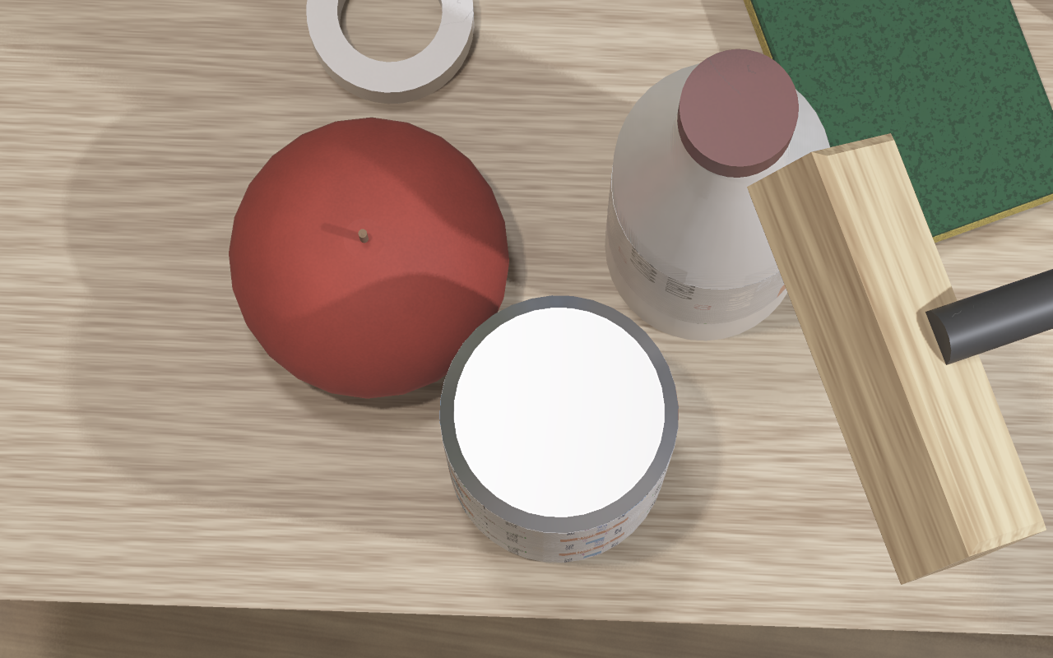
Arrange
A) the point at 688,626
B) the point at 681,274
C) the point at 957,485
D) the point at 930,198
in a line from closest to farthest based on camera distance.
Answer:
the point at 957,485, the point at 681,274, the point at 930,198, the point at 688,626

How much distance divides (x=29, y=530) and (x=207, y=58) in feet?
0.508

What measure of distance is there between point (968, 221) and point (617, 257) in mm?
112

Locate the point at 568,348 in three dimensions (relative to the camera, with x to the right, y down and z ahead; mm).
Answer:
(12, 5, 1146)

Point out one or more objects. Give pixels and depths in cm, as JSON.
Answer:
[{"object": "can", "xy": [558, 427], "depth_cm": 114.3}]

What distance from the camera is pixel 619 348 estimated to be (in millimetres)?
1146

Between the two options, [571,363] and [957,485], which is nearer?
[957,485]

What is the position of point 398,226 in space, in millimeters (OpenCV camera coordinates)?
(-37, -29, 1197)

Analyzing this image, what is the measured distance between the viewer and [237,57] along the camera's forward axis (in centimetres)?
128.1

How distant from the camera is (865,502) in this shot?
49.71 inches

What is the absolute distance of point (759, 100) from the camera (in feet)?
3.425

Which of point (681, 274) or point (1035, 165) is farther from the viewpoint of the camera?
point (1035, 165)

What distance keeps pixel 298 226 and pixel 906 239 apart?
1.183 feet

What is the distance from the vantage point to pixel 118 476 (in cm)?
126.4

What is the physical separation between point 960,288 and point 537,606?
162 mm

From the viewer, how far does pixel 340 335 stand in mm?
1201

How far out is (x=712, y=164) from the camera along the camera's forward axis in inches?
41.23

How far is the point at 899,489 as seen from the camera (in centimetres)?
86.4
